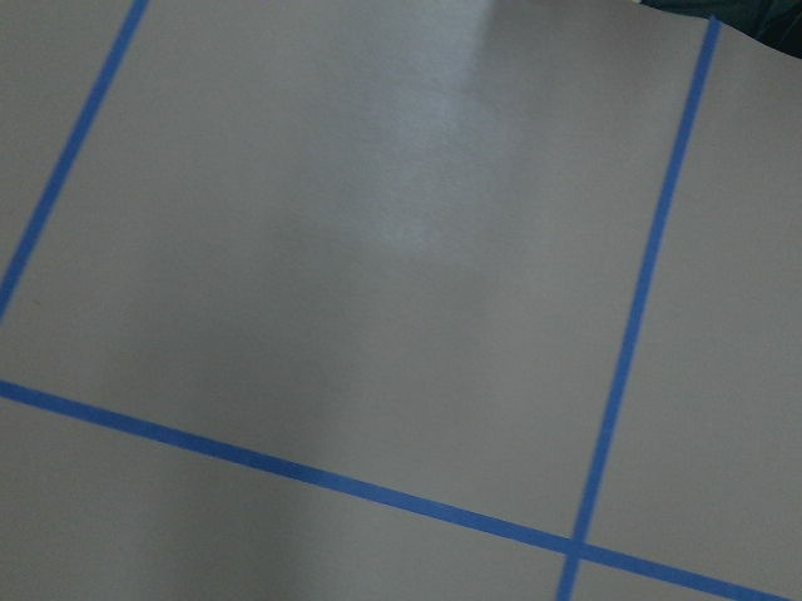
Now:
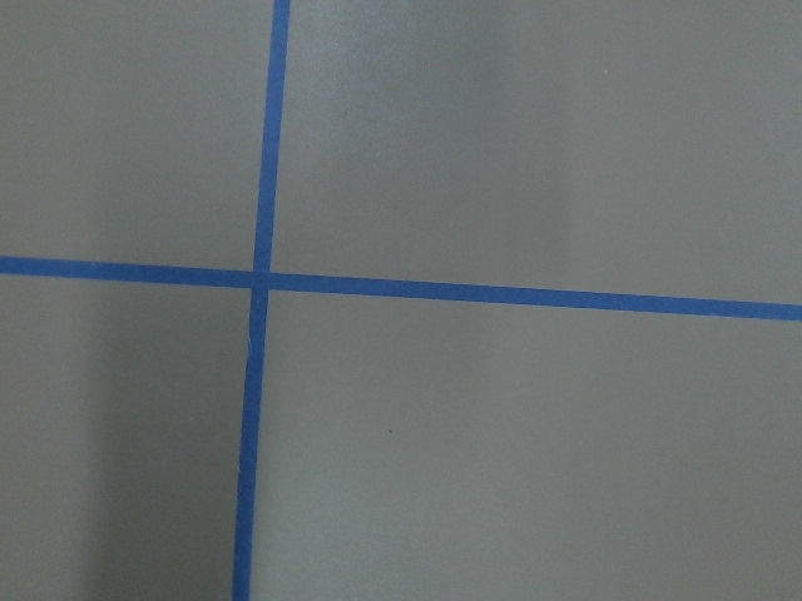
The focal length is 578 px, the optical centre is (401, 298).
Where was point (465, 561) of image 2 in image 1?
out of view
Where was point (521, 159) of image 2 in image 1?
out of view
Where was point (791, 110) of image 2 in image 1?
out of view
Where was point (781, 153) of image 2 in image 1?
out of view
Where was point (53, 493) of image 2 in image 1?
out of view
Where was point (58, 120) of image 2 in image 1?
[477, 390]
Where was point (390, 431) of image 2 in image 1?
out of view
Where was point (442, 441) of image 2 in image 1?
out of view
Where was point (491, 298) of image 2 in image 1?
out of view
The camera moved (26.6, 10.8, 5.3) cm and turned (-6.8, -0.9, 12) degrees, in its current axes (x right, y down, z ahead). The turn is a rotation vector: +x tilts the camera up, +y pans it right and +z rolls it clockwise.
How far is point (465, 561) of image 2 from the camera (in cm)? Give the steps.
Same point in image 1: out of view, so can't triangulate
Estimated depth ≈ 34.4 cm
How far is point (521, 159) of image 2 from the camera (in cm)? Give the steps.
Same point in image 1: out of view, so can't triangulate
Estimated depth ≈ 35.9 cm
